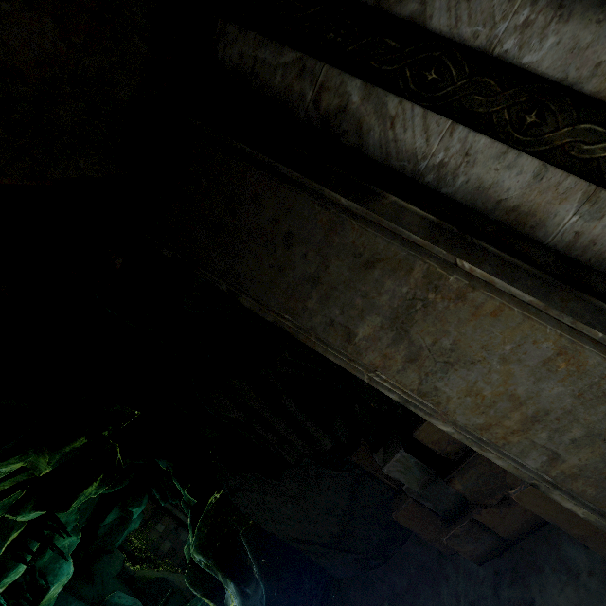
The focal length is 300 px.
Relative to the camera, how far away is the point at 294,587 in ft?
22.6

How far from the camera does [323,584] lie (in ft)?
19.4

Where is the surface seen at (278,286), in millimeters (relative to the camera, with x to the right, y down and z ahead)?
(-101, -69, 1262)

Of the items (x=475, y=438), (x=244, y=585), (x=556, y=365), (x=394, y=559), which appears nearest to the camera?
(x=556, y=365)

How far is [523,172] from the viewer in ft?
3.16

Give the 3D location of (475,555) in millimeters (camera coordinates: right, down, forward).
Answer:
(1476, 2155, 2588)

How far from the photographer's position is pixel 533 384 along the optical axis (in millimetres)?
1028

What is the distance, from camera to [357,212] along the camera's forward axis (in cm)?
112

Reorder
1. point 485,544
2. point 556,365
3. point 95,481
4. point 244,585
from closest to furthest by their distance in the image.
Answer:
point 556,365
point 485,544
point 244,585
point 95,481

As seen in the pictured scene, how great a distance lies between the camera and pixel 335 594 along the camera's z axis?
4.68 meters

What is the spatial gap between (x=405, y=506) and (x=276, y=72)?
3631 mm

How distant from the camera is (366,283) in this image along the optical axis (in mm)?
1124

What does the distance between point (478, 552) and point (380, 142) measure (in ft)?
10.8

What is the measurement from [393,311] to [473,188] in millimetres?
494

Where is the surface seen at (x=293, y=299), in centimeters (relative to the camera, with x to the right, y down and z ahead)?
(-4, -1, 126)

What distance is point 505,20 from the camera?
0.87m

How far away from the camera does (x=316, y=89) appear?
1097 millimetres

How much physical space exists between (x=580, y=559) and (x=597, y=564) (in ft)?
0.33

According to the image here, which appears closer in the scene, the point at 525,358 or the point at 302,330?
the point at 525,358

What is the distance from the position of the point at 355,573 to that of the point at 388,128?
5.65m

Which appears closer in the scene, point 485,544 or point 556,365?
point 556,365

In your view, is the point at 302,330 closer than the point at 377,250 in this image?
No

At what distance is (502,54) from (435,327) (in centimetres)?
85
